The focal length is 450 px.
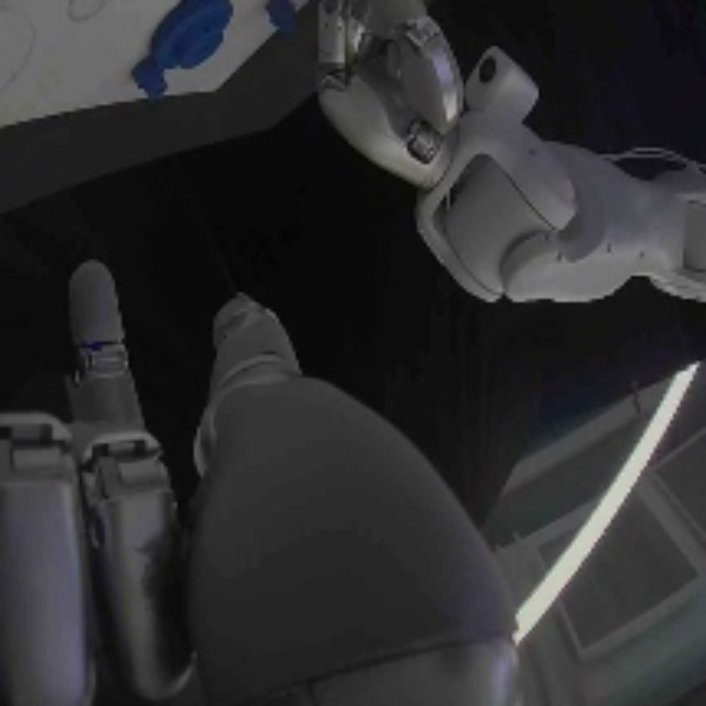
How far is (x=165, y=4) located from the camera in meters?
0.217

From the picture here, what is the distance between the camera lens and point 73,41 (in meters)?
0.179

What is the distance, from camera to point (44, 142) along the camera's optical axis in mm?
250

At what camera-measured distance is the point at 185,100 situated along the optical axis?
15.15 inches

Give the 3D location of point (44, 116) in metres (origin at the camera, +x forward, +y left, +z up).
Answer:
(0.219, 0.187, 0.128)

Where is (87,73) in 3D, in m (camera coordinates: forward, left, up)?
(0.215, 0.152, 0.143)

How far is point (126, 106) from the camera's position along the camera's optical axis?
0.306 m

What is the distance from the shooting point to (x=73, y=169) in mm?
329

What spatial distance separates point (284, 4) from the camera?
0.312 meters

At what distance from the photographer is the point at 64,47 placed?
17.7cm

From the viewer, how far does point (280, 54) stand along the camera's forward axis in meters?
0.453
